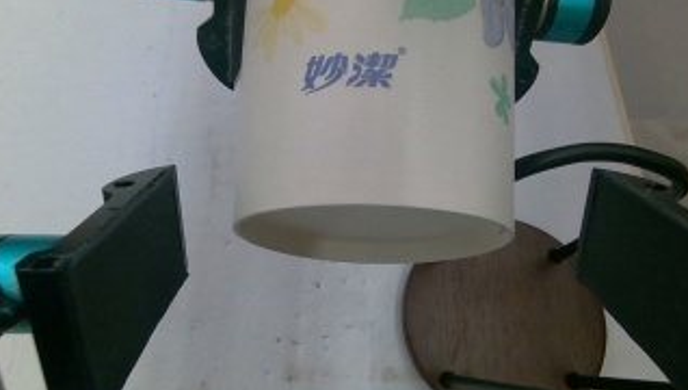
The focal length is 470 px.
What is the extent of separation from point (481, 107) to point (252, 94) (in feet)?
0.122

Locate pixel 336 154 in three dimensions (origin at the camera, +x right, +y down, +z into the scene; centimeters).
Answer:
(-0.1, -0.6, 6.5)

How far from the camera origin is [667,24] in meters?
1.130

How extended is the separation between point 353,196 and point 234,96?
0.261 m

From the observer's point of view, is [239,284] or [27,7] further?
[27,7]

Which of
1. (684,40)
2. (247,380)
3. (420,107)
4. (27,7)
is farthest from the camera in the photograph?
(684,40)

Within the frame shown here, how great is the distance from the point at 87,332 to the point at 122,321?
12 mm

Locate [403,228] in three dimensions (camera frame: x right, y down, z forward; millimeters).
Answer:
(10, 6, 79)

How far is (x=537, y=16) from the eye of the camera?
0.309 ft

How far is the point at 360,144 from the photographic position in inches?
2.53

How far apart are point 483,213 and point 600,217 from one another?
6.2 centimetres

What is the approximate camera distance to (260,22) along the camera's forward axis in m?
0.076

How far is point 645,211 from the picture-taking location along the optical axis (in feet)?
0.316

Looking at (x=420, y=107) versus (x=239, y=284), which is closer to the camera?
(x=420, y=107)

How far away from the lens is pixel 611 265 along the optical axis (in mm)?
109

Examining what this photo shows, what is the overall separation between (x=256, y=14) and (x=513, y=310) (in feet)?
0.723

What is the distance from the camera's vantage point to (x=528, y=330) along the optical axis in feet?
0.806

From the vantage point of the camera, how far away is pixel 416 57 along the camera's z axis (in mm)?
65

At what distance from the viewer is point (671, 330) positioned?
8.9 cm

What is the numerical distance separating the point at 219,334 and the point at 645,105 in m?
1.122

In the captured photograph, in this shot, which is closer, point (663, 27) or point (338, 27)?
point (338, 27)

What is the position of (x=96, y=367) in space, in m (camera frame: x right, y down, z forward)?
(-0.042, 0.029, 0.080)

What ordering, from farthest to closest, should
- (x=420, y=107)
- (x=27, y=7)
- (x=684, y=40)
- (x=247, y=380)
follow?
(x=684, y=40) > (x=27, y=7) > (x=247, y=380) > (x=420, y=107)
